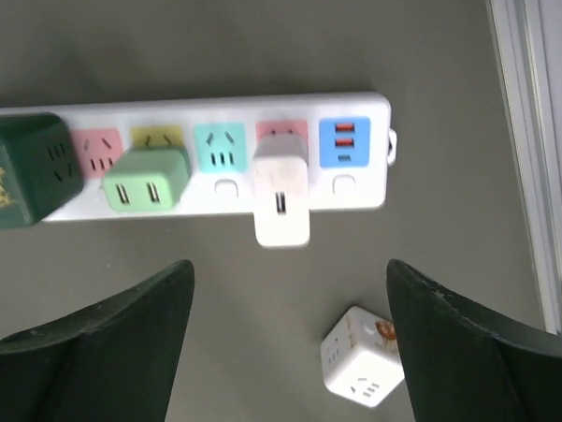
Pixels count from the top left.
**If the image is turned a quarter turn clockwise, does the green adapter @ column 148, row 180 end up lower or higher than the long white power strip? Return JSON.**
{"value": "higher"}

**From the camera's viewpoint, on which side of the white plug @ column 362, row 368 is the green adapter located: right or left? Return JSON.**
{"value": "left"}

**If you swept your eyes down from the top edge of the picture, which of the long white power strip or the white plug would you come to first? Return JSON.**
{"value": "the long white power strip"}

